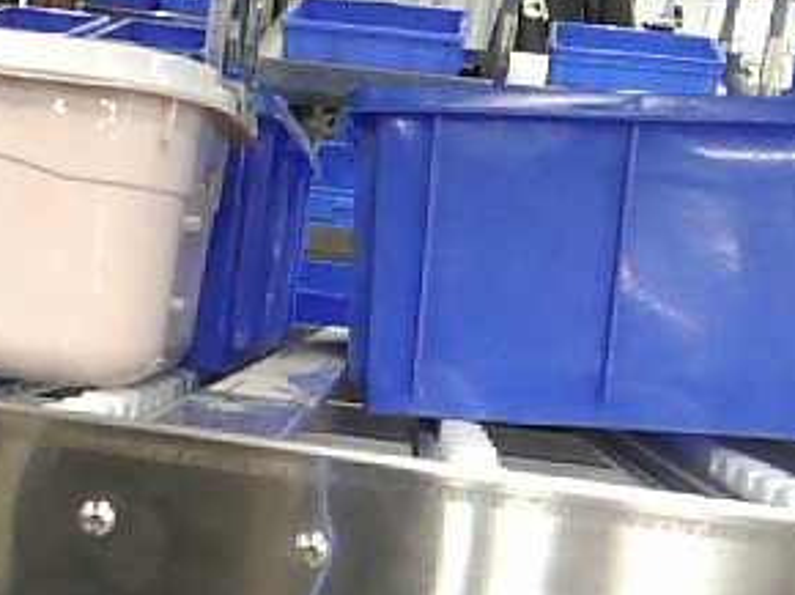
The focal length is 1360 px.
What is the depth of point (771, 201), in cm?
67.2
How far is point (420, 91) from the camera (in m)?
0.678
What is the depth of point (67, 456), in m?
0.358
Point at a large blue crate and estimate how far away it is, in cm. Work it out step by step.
Pixel: (582, 259)
Edge pixels: (731, 435), (744, 101)
Size in pixels = sqrt((744 - 731)**2 + (435 - 101)**2) = 334 px
Physical size ~ 16.6 cm
Distance = focal length * physical size / size in pixels = 1360 * 16.6 / 334 = 67.6 cm
